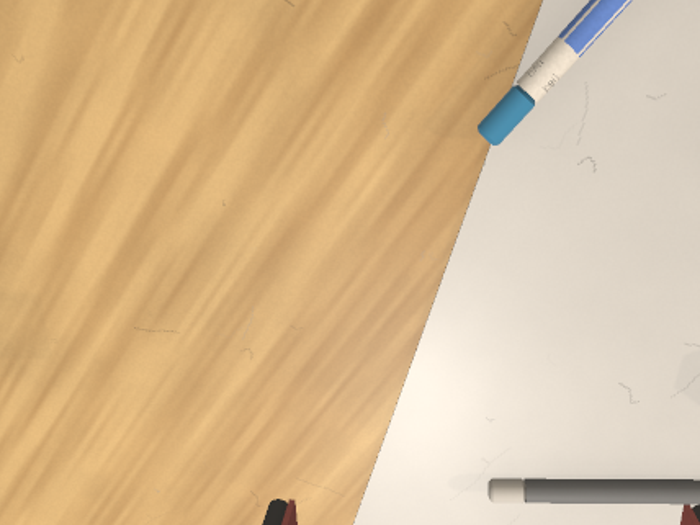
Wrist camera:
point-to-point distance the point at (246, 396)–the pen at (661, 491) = 0.13 m
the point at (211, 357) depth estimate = 0.20 m
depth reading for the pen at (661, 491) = 0.19 m
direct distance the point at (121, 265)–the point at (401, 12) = 0.10 m
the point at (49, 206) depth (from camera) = 0.18 m
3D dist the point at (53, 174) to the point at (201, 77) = 0.05 m
